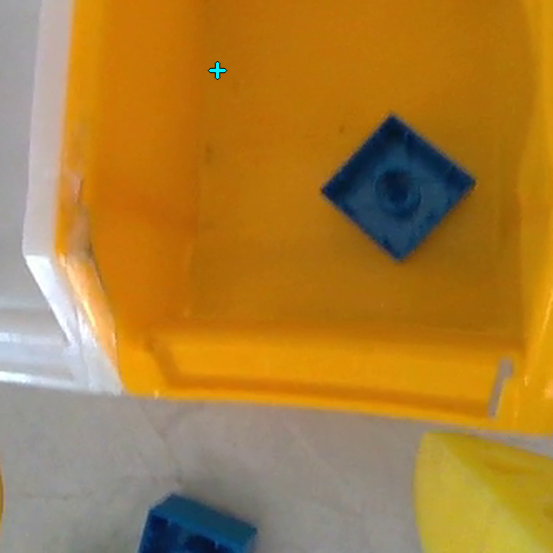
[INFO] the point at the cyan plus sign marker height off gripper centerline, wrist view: 17 mm up.
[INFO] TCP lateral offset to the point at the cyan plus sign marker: 6 mm right.
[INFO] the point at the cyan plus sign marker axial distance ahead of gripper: 168 mm.
